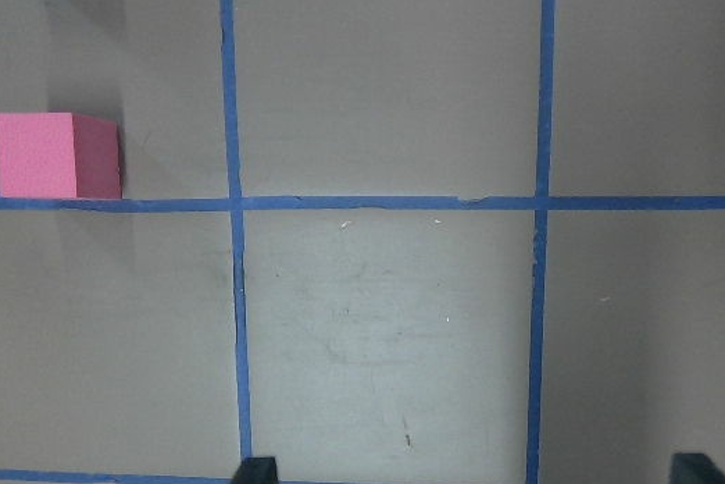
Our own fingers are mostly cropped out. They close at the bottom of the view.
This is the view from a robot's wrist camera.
Own-frame vertical TCP shift toward the pinkish-red block	up
required lateral move for the pinkish-red block	left
forward gripper travel left to the pinkish-red block	0.320 metres
